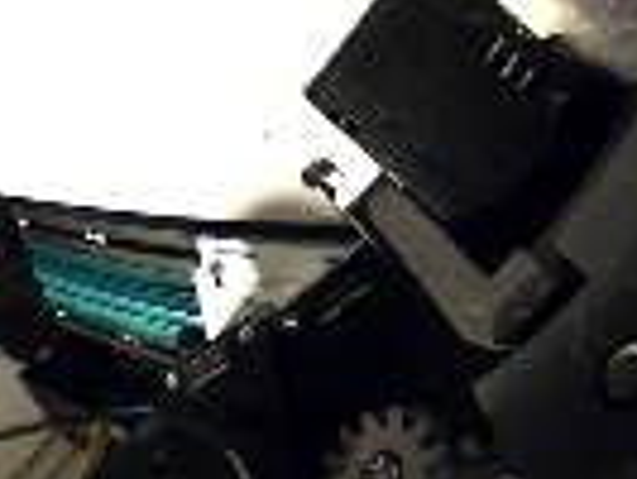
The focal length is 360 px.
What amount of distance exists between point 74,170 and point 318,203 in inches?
6.18

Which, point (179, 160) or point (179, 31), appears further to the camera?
point (179, 160)

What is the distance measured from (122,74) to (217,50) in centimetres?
5.8

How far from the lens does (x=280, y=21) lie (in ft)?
0.457

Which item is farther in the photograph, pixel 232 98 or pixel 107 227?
pixel 107 227

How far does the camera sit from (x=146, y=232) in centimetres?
28.5

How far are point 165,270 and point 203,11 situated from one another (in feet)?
0.777

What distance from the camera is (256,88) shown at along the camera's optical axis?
15.9 cm

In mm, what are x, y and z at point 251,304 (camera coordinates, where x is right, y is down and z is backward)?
(-47, 49, -285)

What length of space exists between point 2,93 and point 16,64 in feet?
0.105

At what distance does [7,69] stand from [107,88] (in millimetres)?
89

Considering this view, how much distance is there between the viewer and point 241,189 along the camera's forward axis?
7.57 inches

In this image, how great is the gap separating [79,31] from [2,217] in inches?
31.81

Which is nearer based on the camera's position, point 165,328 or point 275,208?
point 275,208

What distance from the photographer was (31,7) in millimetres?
130

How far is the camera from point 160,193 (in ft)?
0.659

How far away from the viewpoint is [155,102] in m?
0.166

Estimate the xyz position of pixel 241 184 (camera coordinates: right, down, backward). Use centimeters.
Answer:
(-3.9, -2.8, -19.1)

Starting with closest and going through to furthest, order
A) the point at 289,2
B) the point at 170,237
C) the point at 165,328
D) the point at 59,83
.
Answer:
the point at 289,2 → the point at 59,83 → the point at 170,237 → the point at 165,328

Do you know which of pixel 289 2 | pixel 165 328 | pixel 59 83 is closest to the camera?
pixel 289 2

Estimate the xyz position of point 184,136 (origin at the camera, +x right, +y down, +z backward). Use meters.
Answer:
(-0.067, -0.052, -0.176)

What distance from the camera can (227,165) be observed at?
0.605 ft

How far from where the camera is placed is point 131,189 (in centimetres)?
20.2
